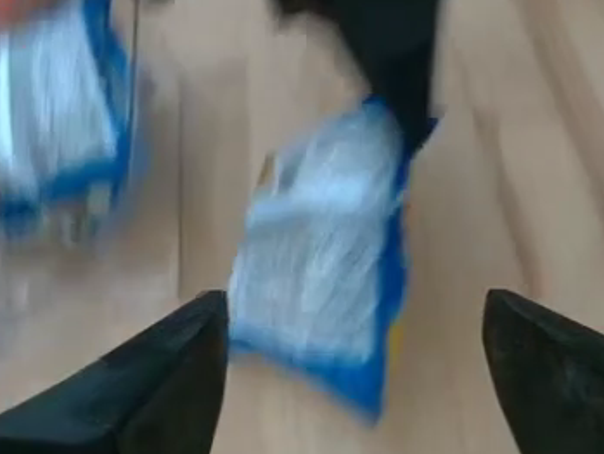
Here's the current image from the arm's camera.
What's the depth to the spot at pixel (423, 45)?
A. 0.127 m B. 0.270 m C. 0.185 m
C. 0.185 m
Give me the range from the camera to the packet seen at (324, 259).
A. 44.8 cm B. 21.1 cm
B. 21.1 cm
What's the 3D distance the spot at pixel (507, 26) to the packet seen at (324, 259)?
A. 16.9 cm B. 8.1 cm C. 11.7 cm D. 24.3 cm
D. 24.3 cm
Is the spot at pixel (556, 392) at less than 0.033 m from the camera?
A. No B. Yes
A. No
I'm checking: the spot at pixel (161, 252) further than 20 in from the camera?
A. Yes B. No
B. No
